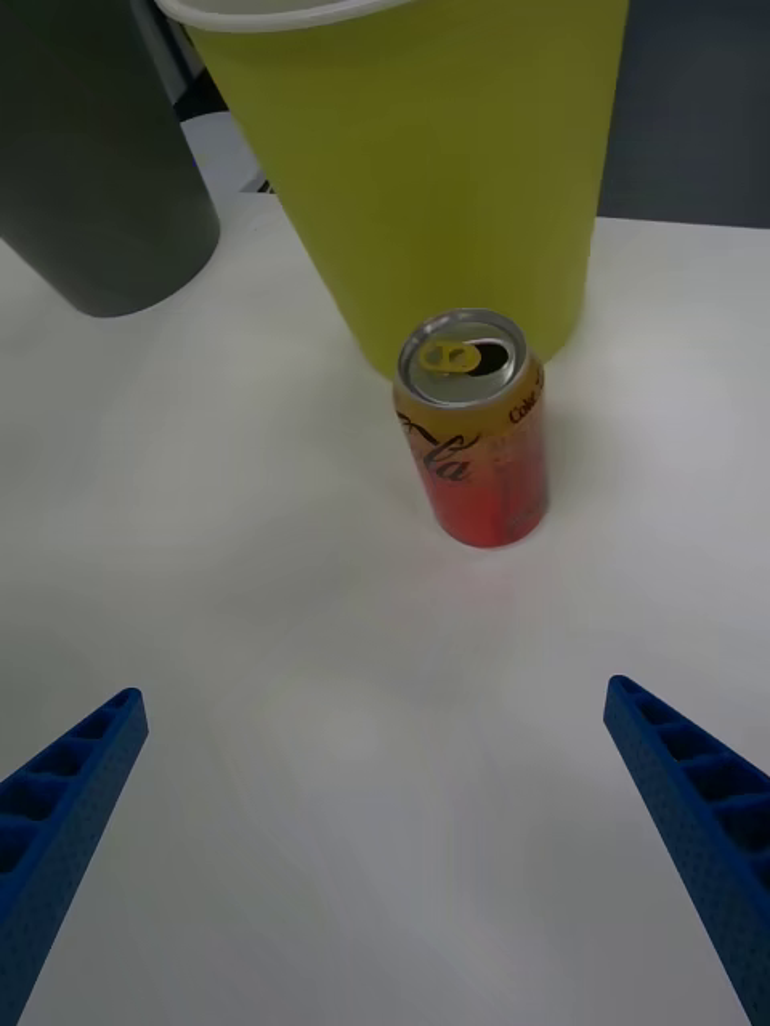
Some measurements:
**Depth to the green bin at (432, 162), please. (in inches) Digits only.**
10.1

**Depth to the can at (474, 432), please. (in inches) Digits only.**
9.8

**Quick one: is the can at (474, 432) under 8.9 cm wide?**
yes

